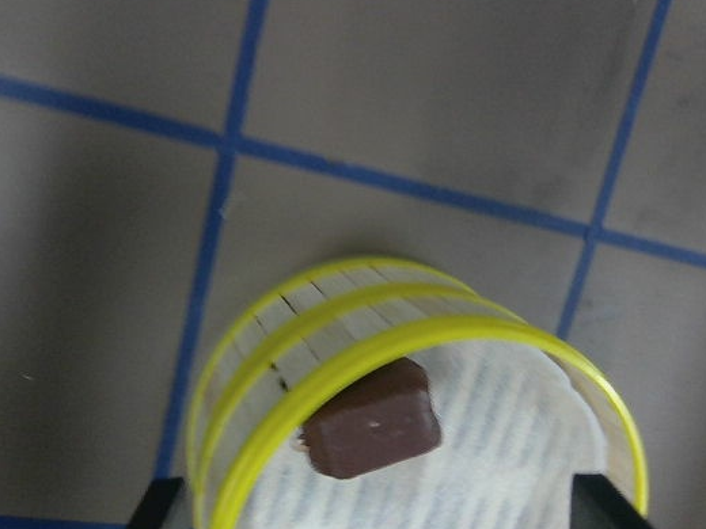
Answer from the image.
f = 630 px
Query: the depth at the surface at 220,319? A rough figure will do. Say it as you would aloud.
Result: Three hundred sixty-four millimetres.
Query: camera to the surface at 679,362 distance pls
A rough figure will do. Say it as you would aloud.
Result: Four hundred seventy-four millimetres.
Query: Which of the surface at 657,351 and the surface at 279,404 is the camera farther from?
Result: The surface at 657,351.
